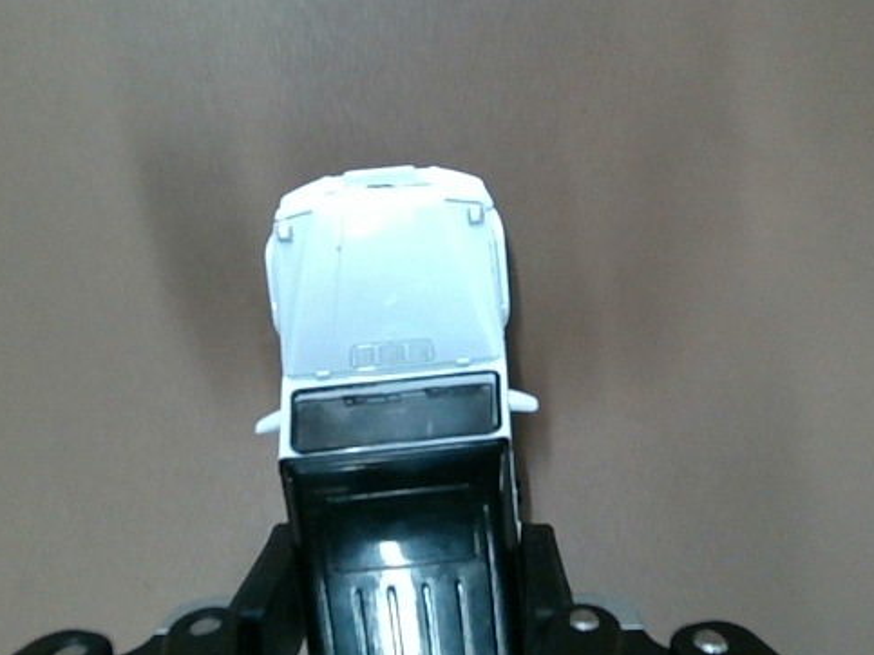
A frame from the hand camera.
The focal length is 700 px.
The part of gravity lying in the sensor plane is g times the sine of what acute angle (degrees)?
12 deg
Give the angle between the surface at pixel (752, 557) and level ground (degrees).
0 deg
